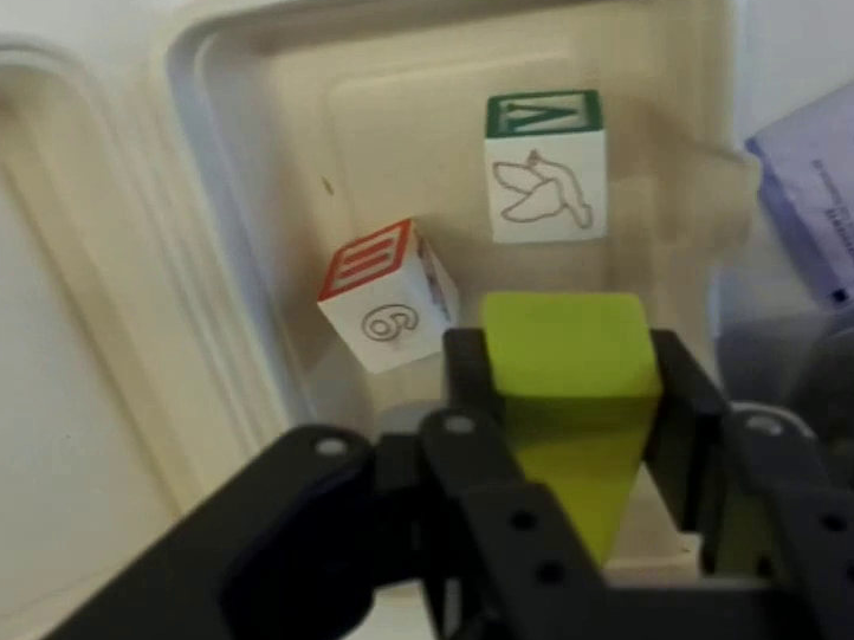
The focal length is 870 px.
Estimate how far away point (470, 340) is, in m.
0.159
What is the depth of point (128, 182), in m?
0.243
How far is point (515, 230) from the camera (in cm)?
23.2
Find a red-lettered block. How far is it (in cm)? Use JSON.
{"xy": [389, 302], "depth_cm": 25.2}
